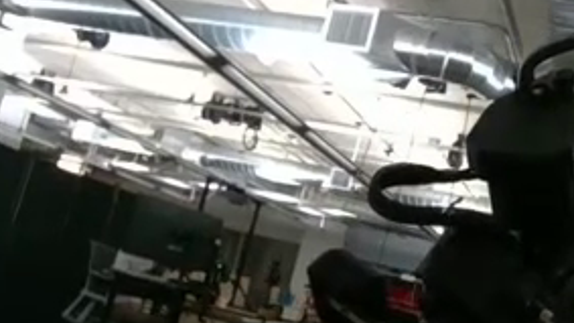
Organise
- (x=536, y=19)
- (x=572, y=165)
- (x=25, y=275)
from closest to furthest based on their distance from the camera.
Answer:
(x=572, y=165) → (x=536, y=19) → (x=25, y=275)

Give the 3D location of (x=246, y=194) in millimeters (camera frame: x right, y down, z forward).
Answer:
(-303, 272, 5532)

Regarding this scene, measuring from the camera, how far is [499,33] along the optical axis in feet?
12.26

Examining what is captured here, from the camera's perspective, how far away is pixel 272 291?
16.917 ft

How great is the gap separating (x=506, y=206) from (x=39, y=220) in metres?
5.33

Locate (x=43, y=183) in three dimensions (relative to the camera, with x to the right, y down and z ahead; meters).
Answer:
(-1.739, 0.189, 5.324)

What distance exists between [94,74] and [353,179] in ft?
6.96

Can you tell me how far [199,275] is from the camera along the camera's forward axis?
480.8 cm

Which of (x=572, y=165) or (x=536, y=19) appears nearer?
(x=572, y=165)

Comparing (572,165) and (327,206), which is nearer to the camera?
(572,165)

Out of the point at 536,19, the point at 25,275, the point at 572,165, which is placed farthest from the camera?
the point at 25,275

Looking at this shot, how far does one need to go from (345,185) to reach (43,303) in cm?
244.0

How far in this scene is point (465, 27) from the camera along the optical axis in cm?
370.7

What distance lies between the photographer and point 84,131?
5.70 meters

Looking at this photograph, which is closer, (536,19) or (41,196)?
(536,19)

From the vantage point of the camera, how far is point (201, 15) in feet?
13.46

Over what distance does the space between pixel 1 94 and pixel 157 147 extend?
1121 millimetres

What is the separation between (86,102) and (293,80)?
1.73m

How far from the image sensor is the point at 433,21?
12.377 feet

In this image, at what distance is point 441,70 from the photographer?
12.395 feet

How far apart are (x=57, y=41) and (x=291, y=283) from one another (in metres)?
2.44

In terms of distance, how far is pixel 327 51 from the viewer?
402.9cm

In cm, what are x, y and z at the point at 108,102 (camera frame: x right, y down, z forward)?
(-137.0, -44.4, 574.9)
